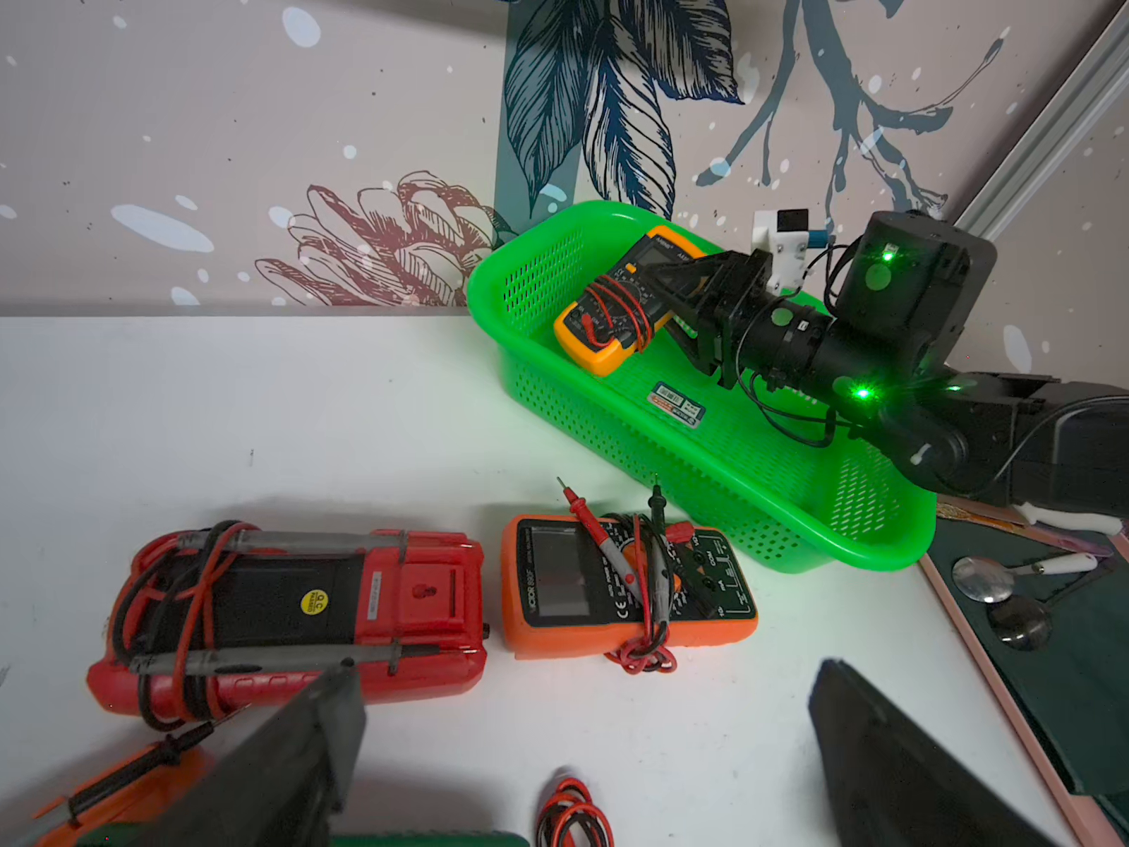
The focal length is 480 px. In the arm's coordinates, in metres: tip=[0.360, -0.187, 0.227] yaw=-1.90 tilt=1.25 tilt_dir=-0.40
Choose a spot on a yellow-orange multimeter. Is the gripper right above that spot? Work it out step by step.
Yellow-orange multimeter: at (609, 323)
Going straight down, the gripper lands at: (492, 822)
Error right in the picture: about 0.046 m
Error up in the picture: about 0.298 m
Picture right, in the arm's axes = (cos(yaw), sin(yaw)) = (cos(-1.90), sin(-1.90)) = (-0.323, -0.946)
Picture up, in the arm's axes = (-sin(yaw), cos(yaw)) = (0.946, -0.323)
Move = error right * picture right + error up * picture up = 0.046 * (-0.323, -0.946) + 0.298 * (0.946, -0.323) = (0.267, -0.140) m
New position = tip + move = (0.360, -0.187) + (0.267, -0.140) = (0.627, -0.327) m
Distance to move = sqrt(0.267^2 + (-0.140)^2) = 0.301 m
Lined up (within 0.02 m)? 0.301 >= 0.02, so no
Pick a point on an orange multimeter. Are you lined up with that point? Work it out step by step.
Orange multimeter: at (628, 586)
Going straight down, the gripper lands at: (492, 822)
Error right in the picture: about 0.063 m
Error up in the picture: about 0.103 m
Picture right, in the arm's axes = (cos(yaw), sin(yaw)) = (cos(-1.90), sin(-1.90)) = (-0.323, -0.946)
Picture up, in the arm's axes = (-sin(yaw), cos(yaw)) = (0.946, -0.323)
Move = error right * picture right + error up * picture up = 0.063 * (-0.323, -0.946) + 0.103 * (0.946, -0.323) = (0.077, -0.093) m
New position = tip + move = (0.360, -0.187) + (0.077, -0.093) = (0.437, -0.280) m
Distance to move = sqrt(0.077^2 + (-0.093)^2) = 0.121 m
Lined up (within 0.02 m)? 0.121 >= 0.02, so no
